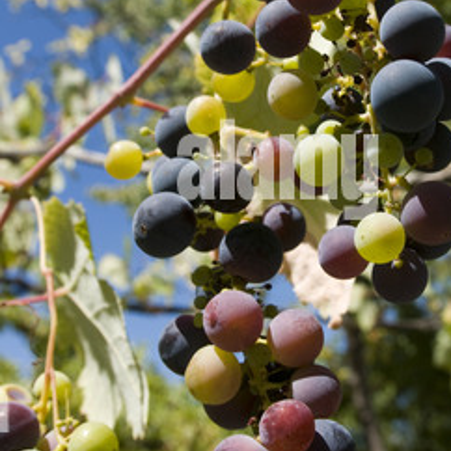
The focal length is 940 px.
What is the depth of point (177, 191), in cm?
20.8
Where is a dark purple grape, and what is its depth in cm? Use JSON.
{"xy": [407, 95], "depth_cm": 18.1}
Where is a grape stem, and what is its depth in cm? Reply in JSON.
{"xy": [51, 317], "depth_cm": 24.2}
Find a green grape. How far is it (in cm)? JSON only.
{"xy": [213, 375], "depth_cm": 19.0}
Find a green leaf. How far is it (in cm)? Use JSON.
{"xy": [94, 323], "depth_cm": 25.7}
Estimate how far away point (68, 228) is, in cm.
27.0
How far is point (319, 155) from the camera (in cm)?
19.3
